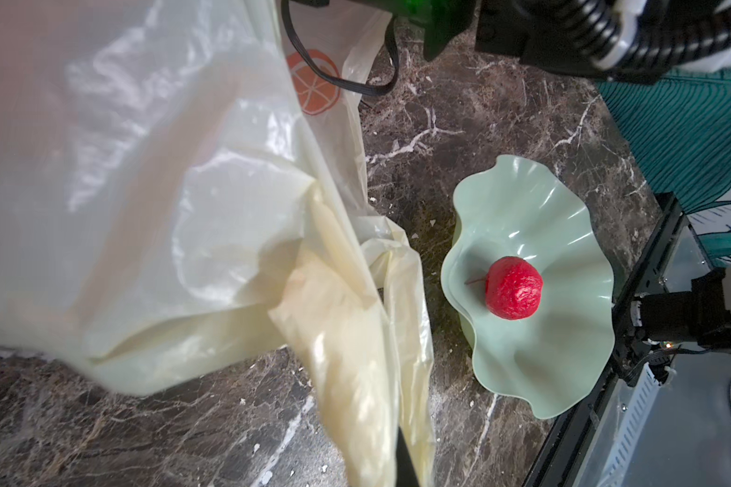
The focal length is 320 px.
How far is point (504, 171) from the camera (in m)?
0.302
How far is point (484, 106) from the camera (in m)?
0.399
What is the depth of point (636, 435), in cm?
41.5
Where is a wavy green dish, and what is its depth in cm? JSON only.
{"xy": [540, 357], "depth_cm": 32.7}
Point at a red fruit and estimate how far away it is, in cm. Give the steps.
Pixel: (512, 277)
Endpoints: (486, 283), (540, 293)
Apparent size = sqrt((540 - 486)^2 + (293 - 283)^2) = 55 px
Physical size ≈ 4.9 cm
Depth = focal length * physical size / apparent size = 320 * 4.9 / 55 = 28.5 cm
